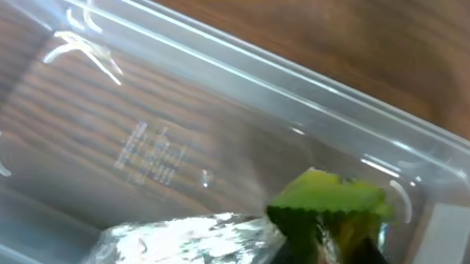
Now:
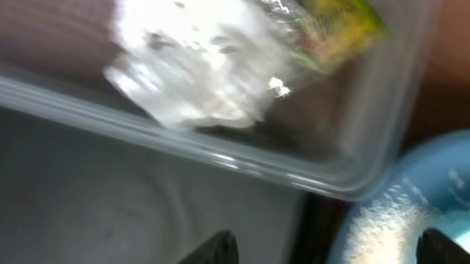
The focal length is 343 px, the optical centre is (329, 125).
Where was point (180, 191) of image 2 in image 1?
out of view
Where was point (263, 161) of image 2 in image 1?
out of view
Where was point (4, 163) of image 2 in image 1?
out of view
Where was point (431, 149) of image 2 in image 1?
out of view
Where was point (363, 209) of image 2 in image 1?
out of view
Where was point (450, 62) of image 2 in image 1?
out of view
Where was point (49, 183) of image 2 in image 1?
out of view
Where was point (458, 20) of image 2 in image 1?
out of view
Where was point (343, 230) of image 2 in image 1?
out of view
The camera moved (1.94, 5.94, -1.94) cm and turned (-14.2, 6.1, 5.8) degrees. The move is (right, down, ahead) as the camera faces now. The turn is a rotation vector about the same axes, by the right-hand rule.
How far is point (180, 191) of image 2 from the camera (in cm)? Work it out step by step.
Match in image 1: out of view, so can't triangulate
Depth by eye ≈ 25.2 cm
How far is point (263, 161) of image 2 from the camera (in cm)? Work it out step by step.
Match in image 1: out of view, so can't triangulate
Depth by eye ≈ 17.0 cm
